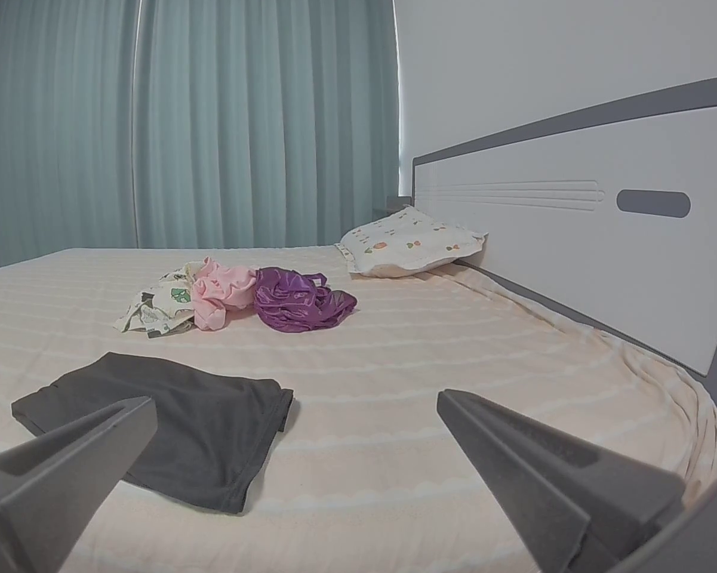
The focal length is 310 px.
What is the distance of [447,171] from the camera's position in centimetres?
121.7

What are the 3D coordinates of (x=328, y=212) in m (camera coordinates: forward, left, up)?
(1.909, 0.184, 0.460)

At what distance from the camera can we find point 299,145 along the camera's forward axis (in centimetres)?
173.5

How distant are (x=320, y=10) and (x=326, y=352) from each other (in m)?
2.074

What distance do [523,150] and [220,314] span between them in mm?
857

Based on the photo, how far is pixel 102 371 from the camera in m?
0.351

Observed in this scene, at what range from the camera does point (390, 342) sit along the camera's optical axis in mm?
577

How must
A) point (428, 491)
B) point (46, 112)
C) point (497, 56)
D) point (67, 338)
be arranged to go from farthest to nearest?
point (46, 112) > point (497, 56) > point (67, 338) > point (428, 491)

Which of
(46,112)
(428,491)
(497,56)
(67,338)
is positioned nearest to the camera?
(428,491)

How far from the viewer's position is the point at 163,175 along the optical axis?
1.605 metres

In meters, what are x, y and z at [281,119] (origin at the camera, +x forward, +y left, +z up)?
(1.659, 0.436, 1.008)

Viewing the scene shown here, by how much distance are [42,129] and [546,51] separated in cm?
282.6

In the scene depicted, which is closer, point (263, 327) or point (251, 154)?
point (263, 327)

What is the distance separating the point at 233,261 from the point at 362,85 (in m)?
1.373

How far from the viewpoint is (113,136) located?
1444 mm

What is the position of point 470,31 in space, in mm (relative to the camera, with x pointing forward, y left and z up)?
(892, -454, 886)

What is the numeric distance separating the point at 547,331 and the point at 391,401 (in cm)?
41.1

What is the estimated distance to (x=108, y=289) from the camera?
720mm

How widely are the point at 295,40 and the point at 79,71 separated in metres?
1.540

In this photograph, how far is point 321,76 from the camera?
163.3 cm

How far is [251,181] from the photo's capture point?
1.740 meters

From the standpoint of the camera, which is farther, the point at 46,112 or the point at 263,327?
the point at 46,112

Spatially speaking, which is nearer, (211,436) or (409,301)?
(211,436)
